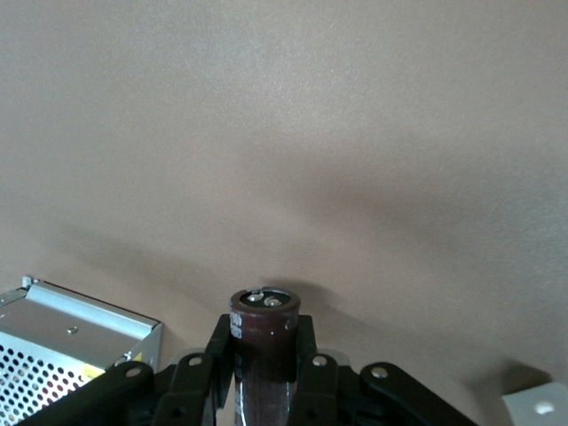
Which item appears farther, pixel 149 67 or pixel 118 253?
pixel 118 253

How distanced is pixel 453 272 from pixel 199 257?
12.4cm

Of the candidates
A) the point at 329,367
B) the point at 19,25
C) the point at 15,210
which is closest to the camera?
the point at 329,367

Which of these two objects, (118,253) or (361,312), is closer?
(361,312)

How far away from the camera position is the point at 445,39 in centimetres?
13.5

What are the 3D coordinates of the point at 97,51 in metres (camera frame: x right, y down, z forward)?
(-0.093, -0.082, 0.168)

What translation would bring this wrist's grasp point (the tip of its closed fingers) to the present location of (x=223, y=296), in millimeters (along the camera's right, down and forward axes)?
(-23, -20, 18)

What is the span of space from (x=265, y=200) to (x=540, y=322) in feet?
0.439

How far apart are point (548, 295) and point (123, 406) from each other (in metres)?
0.169

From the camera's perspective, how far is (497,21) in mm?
130

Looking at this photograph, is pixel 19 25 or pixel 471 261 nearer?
pixel 471 261

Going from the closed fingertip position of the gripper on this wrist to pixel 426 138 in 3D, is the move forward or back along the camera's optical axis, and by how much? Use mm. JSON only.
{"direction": "back", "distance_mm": 20}

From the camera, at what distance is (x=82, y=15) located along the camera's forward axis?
0.166m

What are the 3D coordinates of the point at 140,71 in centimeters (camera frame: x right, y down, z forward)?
(-7.1, -7.0, 16.5)

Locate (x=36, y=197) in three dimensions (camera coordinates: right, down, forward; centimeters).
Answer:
(-14.3, -1.1, 19.5)

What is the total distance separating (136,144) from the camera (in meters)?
0.174

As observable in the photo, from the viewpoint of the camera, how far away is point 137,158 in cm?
17.6

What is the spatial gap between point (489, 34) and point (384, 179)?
6.7 cm

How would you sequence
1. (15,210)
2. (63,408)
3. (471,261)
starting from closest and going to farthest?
(63,408), (471,261), (15,210)

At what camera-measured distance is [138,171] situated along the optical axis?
17.7 cm

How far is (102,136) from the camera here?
0.177 metres

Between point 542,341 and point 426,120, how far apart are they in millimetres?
111

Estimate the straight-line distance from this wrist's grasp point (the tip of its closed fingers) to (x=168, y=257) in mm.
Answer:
70

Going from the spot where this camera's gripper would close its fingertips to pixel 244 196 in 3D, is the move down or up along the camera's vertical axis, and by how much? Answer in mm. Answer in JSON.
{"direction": "up", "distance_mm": 72}

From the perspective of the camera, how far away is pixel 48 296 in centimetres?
19.9

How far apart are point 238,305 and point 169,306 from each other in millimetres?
67

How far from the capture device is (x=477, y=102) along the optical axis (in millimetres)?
137
